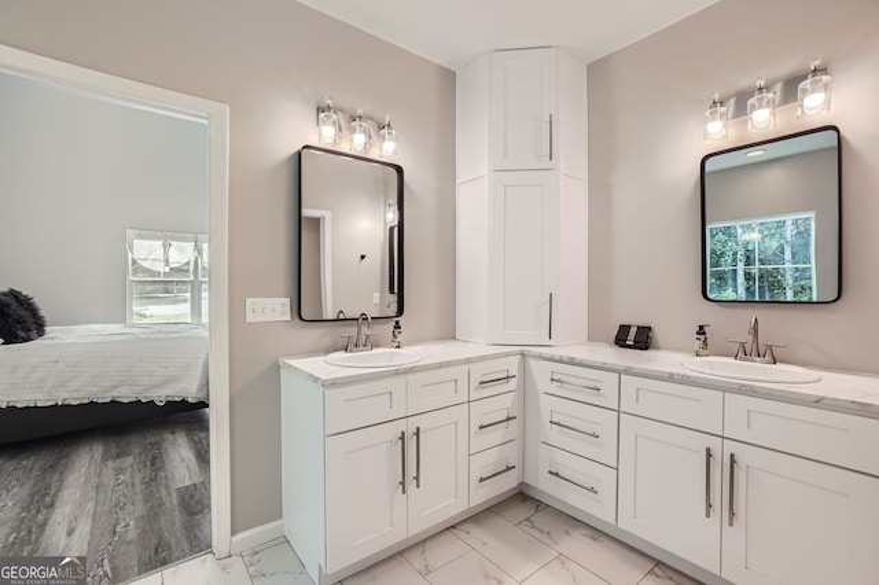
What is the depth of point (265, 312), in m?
1.905
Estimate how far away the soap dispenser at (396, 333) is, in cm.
230.9
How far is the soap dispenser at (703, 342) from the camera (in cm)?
201.0
